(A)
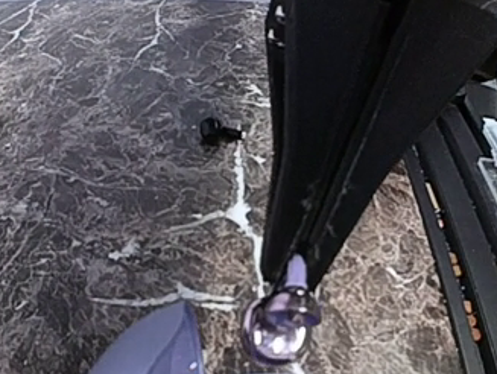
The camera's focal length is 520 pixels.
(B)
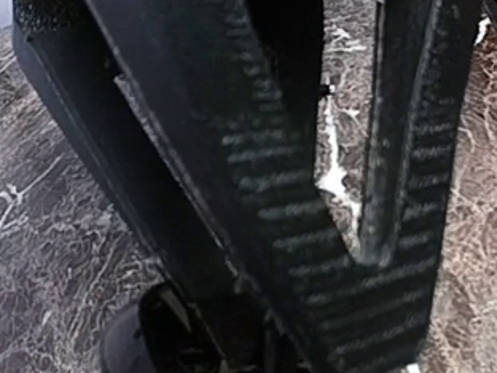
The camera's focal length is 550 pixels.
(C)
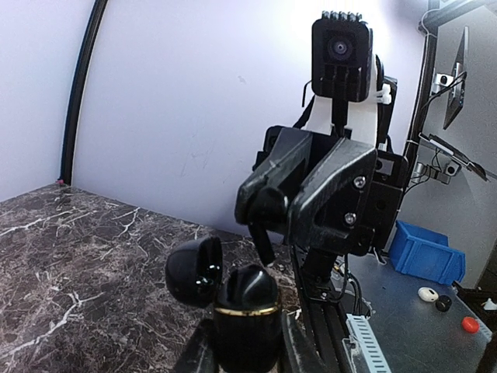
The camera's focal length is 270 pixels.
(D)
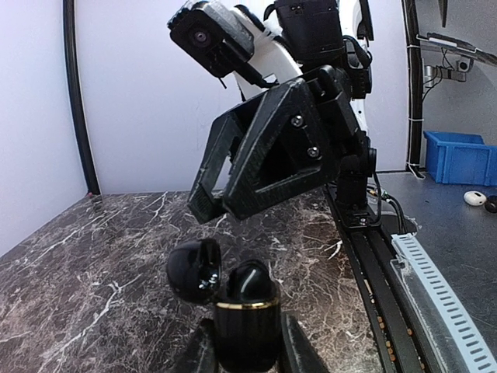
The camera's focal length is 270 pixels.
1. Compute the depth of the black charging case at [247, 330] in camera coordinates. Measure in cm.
6.9 cm
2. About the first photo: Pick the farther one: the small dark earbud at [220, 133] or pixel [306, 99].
The small dark earbud at [220, 133]
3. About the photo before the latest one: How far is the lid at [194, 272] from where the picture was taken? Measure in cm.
7.6 cm
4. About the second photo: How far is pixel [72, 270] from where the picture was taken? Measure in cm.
28.6 cm
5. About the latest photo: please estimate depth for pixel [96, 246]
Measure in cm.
45.5 cm
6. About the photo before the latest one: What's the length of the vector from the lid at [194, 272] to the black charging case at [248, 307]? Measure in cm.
1.9 cm
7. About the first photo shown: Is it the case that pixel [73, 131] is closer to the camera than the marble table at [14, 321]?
No
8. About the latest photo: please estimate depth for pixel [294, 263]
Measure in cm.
37.1 cm
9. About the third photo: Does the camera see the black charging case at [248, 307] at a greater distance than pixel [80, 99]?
No
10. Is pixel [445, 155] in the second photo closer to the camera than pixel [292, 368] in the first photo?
Yes
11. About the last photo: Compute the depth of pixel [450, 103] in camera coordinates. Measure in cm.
73.2 cm
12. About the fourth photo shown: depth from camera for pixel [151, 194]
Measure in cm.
70.4 cm
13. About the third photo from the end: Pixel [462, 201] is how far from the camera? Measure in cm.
23.8 cm
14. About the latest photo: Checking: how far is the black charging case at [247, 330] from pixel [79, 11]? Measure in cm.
99.0 cm
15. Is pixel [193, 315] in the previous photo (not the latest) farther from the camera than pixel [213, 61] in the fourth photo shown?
Yes
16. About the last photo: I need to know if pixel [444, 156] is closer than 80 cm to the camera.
Yes
